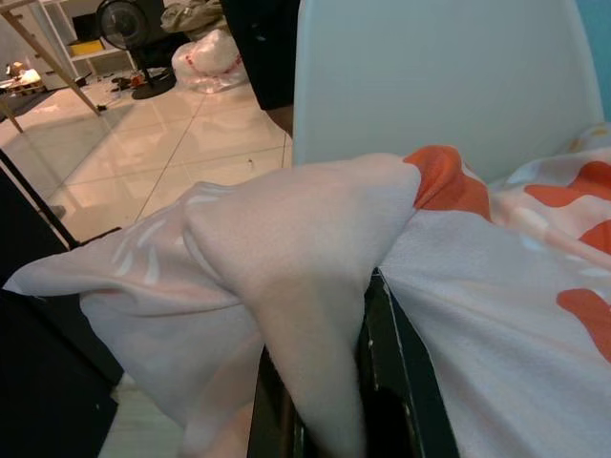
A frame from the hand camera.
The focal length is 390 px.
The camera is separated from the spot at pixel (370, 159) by 12.1 centimeters.
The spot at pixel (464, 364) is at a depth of 8.8 centimeters.
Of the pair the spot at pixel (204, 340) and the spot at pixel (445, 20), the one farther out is the spot at pixel (445, 20).
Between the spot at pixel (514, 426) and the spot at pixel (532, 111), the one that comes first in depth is the spot at pixel (514, 426).
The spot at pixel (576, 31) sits 30.9 centimeters from the camera.
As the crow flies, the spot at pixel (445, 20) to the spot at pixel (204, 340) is 30.2 centimeters.
